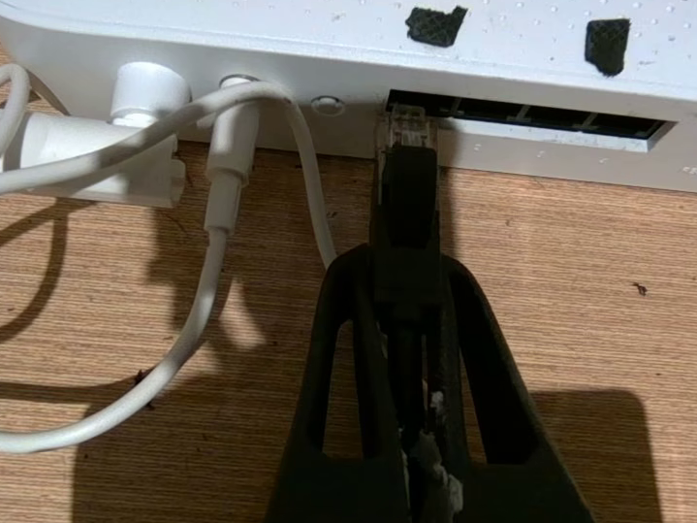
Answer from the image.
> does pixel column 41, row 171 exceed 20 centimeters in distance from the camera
No
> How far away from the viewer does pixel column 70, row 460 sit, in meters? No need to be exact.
Roughly 0.12 meters.
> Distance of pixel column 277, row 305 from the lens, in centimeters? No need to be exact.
About 13 centimeters.
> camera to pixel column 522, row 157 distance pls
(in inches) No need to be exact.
It's roughly 5 inches from the lens.
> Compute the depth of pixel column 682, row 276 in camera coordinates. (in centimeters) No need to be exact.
14 centimeters.
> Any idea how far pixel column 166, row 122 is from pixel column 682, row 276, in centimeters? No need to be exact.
It's about 11 centimeters.
